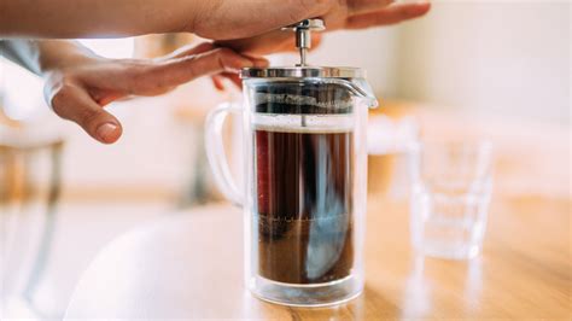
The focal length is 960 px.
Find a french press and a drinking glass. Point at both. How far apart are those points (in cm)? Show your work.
French press: at (299, 179), depth ≈ 76.6 cm
Drinking glass: at (450, 197), depth ≈ 99.1 cm
Offset in the image plane ≈ 16.1 cm
Depth offset = 99.1 - 76.6 = 22.5 cm
Straight-line distance = √(offset in the image plane² + depth offset²) = √(16.1² + 22.5²) = 27.7 cm
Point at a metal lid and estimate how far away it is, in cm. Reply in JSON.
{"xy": [303, 73], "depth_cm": 73.6}
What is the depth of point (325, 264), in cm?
78.4
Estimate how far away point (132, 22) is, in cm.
75.0
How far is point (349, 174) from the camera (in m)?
0.79
